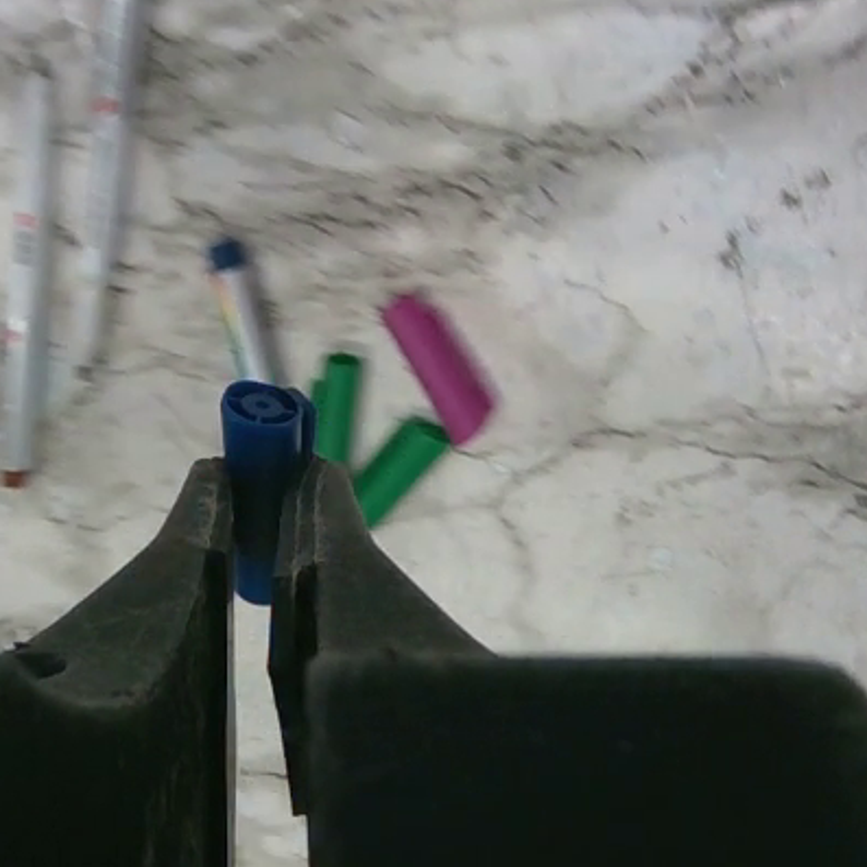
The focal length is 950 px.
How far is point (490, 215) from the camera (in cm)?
24.0
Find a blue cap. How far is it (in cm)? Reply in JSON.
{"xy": [263, 444], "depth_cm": 13.4}
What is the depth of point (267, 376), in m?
0.264
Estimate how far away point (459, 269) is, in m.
0.247
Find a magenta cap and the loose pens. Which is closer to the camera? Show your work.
Magenta cap: at (440, 367), depth ≈ 24.7 cm
Loose pens: at (25, 269), depth ≈ 27.7 cm
Comparison: 24.7 < 27.7
Answer: magenta cap
